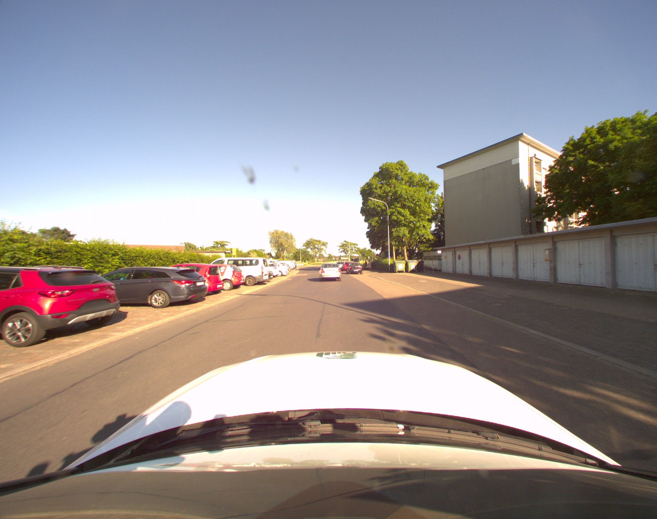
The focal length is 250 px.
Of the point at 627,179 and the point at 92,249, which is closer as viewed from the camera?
the point at 92,249

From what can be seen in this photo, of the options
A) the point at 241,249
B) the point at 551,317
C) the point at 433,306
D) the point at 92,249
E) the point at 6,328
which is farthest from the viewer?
the point at 241,249

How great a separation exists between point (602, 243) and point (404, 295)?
9.50m

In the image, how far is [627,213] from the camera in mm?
17978

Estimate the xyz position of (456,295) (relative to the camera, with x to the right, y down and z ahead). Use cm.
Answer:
(540, 152, 1033)

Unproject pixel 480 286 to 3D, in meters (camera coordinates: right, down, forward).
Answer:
(7.89, 1.40, 12.70)

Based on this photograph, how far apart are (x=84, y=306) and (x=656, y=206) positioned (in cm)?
2956

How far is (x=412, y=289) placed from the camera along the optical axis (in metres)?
13.2

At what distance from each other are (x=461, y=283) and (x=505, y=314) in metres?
8.11

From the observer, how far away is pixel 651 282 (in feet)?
30.6

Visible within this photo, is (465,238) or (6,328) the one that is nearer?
(6,328)

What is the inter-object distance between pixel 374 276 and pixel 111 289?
2118 cm

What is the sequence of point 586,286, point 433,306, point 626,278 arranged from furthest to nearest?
point 586,286 > point 626,278 > point 433,306

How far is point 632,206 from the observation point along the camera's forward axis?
1673cm

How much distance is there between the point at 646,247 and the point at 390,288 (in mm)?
10176

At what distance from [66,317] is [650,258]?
60.4ft

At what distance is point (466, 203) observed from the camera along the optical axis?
118 feet

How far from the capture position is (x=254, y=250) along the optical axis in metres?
52.7

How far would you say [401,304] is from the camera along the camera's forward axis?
27.7 feet

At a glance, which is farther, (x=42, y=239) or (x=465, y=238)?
(x=465, y=238)

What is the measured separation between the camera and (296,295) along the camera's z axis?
11291mm

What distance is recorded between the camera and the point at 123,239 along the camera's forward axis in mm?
14469

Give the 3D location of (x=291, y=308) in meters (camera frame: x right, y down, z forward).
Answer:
(-1.23, 1.60, 8.26)
